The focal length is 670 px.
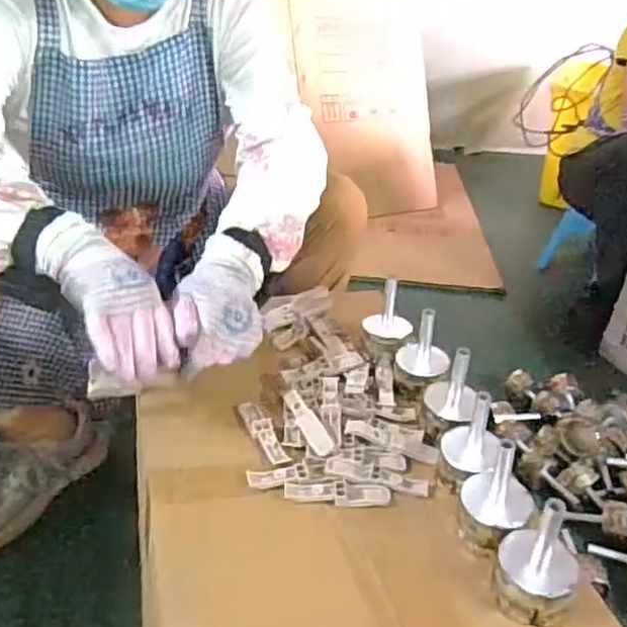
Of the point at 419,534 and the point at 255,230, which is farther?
the point at 255,230

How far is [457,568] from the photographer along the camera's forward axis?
0.594m

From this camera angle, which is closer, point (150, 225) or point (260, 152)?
point (260, 152)

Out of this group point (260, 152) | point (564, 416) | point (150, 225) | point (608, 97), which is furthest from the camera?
point (608, 97)

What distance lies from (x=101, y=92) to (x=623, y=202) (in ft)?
3.953

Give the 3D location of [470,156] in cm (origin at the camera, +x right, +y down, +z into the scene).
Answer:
(61.4, -61.5, 259.2)

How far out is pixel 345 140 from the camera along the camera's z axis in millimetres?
2035

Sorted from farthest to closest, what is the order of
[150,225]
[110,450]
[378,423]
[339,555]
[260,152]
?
[110,450], [150,225], [260,152], [378,423], [339,555]

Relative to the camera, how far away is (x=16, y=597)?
958 millimetres

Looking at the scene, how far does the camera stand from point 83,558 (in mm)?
1015

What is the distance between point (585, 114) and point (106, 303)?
61.64 inches

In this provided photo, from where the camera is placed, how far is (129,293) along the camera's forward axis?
0.659 m

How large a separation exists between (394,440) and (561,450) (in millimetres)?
600

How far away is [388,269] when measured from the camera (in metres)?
2.145

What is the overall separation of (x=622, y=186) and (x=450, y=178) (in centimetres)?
90.4

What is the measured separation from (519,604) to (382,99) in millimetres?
1975

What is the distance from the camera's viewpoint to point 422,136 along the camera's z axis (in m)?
2.175

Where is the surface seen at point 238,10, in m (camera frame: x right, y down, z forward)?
(-0.097, -0.391, 0.842)

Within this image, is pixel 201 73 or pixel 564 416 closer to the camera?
pixel 201 73

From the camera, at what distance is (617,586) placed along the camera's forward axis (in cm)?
101.8

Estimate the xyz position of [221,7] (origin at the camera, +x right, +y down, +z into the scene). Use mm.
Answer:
(-120, -400, 853)

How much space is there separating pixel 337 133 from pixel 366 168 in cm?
13.7

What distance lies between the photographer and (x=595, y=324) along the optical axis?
169.1cm
